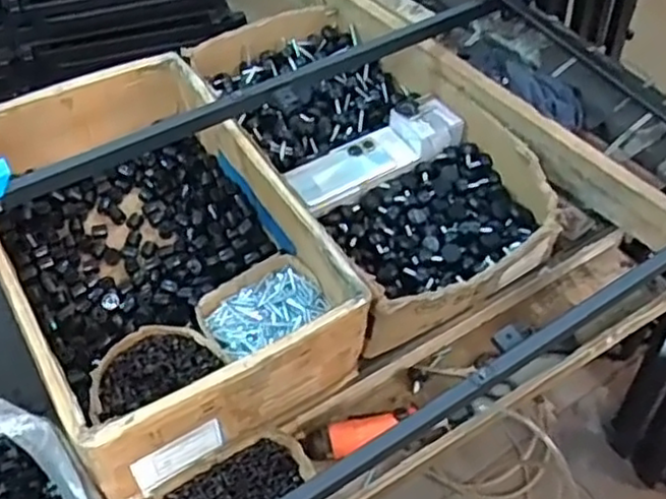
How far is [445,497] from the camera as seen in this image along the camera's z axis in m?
1.53

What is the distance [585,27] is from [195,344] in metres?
1.23

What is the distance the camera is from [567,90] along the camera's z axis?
1.08 m

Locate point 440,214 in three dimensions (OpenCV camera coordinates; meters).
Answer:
(0.157, -0.051, 1.055)

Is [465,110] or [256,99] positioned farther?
[465,110]

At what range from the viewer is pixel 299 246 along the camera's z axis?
94.1 centimetres

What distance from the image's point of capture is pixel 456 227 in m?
1.04

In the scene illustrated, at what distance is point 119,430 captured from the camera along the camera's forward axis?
70.5 cm

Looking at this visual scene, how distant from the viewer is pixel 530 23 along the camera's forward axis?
44.06 inches

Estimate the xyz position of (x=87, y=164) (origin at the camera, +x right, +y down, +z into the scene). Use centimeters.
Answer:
(-37.7, -13.2, 109.5)

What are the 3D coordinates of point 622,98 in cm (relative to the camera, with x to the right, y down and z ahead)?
(42.0, -22.1, 104.5)

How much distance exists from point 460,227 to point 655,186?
26.4 centimetres

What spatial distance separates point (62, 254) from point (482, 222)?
0.60 meters

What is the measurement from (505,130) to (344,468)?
1.962 feet

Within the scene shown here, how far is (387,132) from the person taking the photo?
1.12 metres

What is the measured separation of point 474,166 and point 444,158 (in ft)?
0.16

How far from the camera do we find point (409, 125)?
110.1 centimetres

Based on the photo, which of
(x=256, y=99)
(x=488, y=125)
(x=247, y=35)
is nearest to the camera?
(x=256, y=99)

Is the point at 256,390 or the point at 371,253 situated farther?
the point at 371,253

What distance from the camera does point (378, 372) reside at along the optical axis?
974 mm

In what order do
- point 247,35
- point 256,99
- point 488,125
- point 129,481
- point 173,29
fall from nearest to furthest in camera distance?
point 129,481 < point 256,99 < point 488,125 < point 247,35 < point 173,29

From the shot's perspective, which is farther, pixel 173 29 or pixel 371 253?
pixel 173 29

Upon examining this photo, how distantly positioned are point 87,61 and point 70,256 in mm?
889
